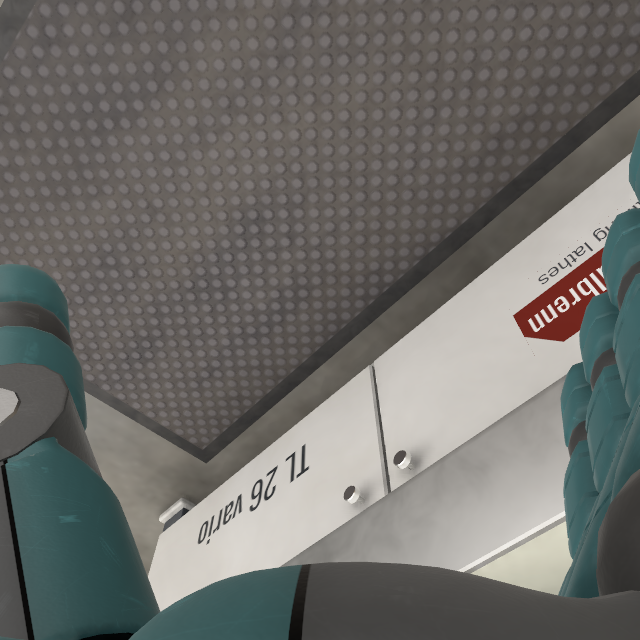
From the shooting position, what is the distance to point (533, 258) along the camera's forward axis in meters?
0.919

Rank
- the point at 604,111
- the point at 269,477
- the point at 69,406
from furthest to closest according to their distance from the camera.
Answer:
the point at 269,477 → the point at 604,111 → the point at 69,406

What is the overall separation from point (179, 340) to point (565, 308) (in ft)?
2.589

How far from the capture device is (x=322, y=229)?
1083mm

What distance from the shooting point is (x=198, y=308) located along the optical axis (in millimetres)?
1181

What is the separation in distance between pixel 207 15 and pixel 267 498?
870 mm

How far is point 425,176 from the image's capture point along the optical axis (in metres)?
1.027

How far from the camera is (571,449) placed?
0.175 m

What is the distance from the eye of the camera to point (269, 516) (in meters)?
1.065

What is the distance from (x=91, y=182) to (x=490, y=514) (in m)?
0.880

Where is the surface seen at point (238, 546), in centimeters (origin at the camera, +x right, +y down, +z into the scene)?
(-15.8, 44.0, 108.5)

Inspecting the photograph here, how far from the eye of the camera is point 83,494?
9.8cm

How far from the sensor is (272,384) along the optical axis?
1.293 meters

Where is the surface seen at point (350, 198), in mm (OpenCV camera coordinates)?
(57, -228, 1049)

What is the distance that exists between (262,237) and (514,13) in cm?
57.0

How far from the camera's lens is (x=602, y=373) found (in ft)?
0.485

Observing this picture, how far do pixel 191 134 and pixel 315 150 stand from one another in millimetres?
221

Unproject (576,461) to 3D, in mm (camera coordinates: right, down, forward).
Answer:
(75, 41, 163)

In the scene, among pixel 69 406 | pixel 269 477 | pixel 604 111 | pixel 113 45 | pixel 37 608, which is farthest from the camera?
pixel 269 477

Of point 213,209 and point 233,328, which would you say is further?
point 233,328

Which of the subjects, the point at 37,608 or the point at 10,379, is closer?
the point at 37,608

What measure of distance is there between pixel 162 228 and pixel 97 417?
21.75 inches

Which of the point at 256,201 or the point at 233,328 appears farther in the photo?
the point at 233,328
